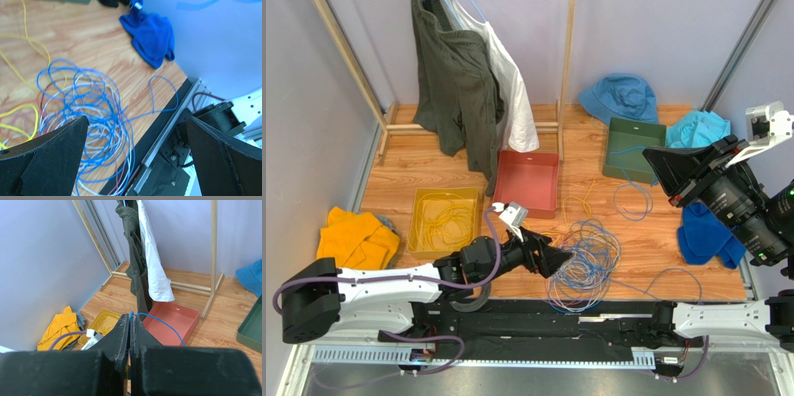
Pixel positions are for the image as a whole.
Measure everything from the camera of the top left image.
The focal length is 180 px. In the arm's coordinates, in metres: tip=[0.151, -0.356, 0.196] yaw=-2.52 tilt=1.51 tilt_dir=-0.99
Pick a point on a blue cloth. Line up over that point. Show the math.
Blue cloth: at (151, 34)
Spot straight below the gripper: (68, 168)
Offset right in the image ≈ 0.141 m
Offset up in the image ≈ 0.405 m
Image right, in the arm's axes = (cos(yaw), sin(yaw)) = (cos(-2.52), sin(-2.52)) = (-0.813, -0.582)
Image up, in the arm's axes = (-sin(yaw), cos(yaw)) = (0.582, -0.813)
Move = offset right × image right + offset up × image up = 0.141 × (-0.813, -0.582) + 0.405 × (0.582, -0.813) = (0.121, -0.411) m
Target = tip + move = (0.151, -0.356) + (0.121, -0.411) = (0.272, -0.767) m
Distance to move = √(0.121² + (-0.411)²) = 0.428 m
Lined up before moving (within 0.02 m)? 0.428 ≥ 0.02, so no
